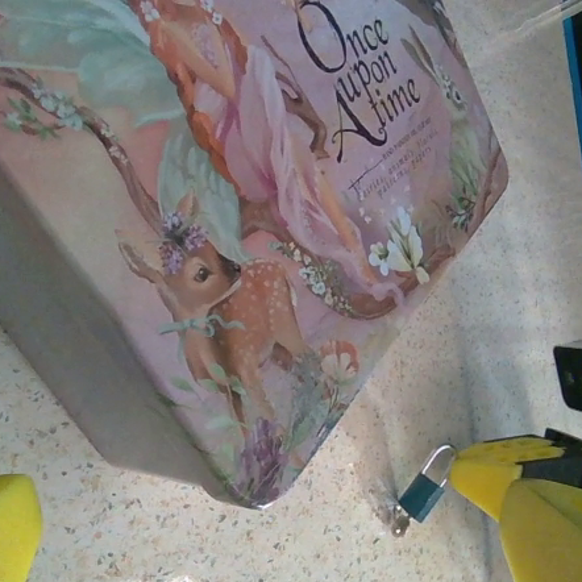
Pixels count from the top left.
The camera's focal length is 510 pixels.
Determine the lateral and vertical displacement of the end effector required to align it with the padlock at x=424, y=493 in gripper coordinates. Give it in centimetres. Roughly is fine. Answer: 9 centimetres to the right, then 16 centimetres down
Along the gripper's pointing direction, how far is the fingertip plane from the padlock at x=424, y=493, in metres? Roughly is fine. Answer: Approx. 0.16 metres
